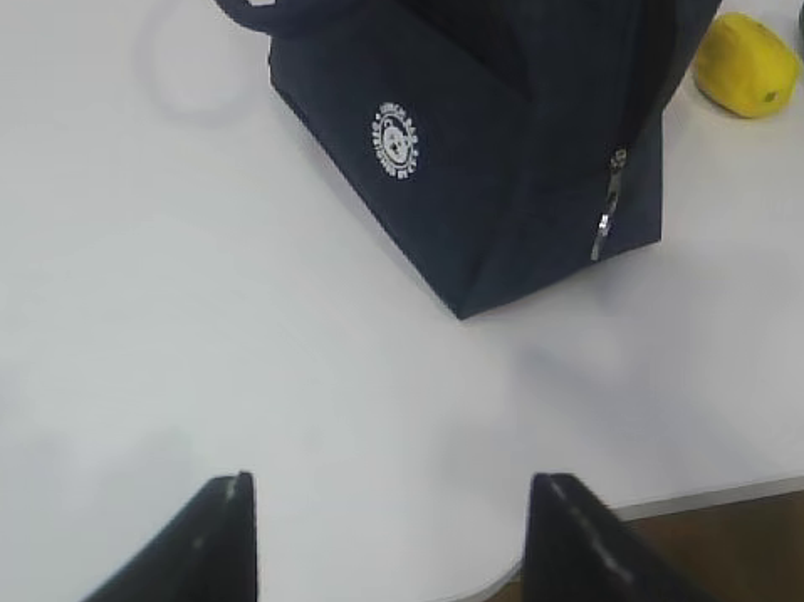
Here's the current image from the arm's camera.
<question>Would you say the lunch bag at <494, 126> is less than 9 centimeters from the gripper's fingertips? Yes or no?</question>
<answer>No</answer>
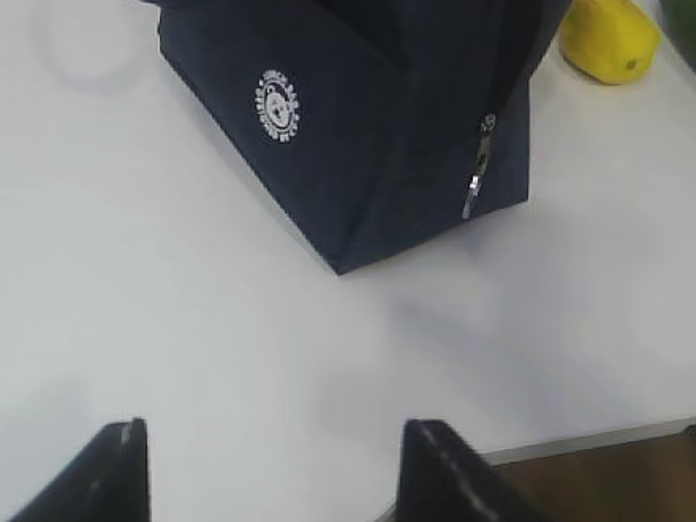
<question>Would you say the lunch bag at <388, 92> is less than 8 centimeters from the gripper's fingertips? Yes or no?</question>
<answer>No</answer>
